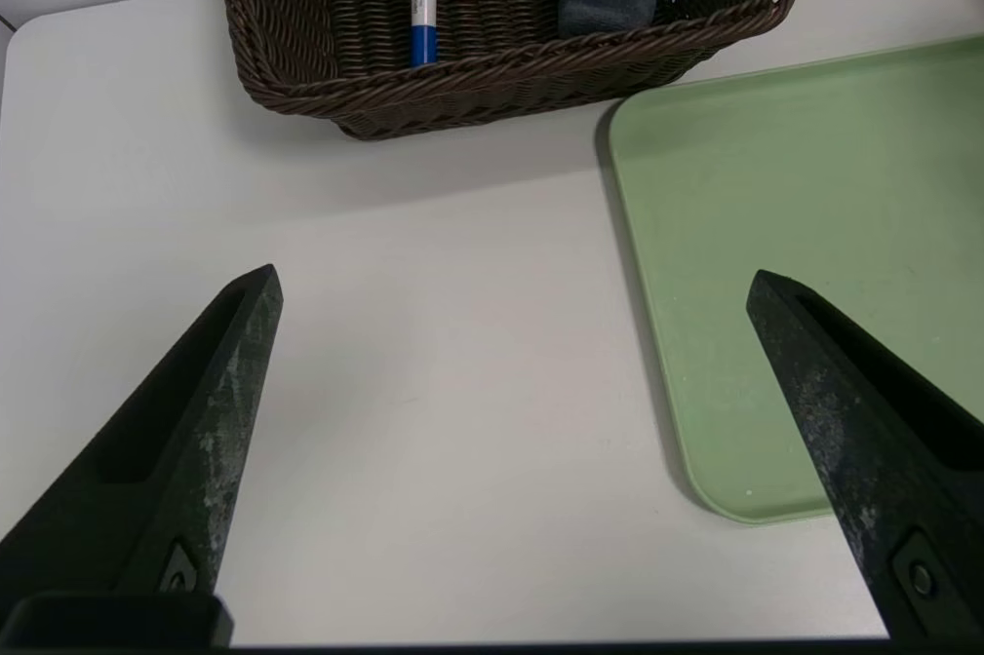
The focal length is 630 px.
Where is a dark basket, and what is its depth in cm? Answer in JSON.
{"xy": [317, 3], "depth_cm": 43.1}
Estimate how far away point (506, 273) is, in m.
0.391
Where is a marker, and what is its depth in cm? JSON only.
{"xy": [420, 8], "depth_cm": 39.0}
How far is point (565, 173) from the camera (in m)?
0.408
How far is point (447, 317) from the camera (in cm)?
38.6
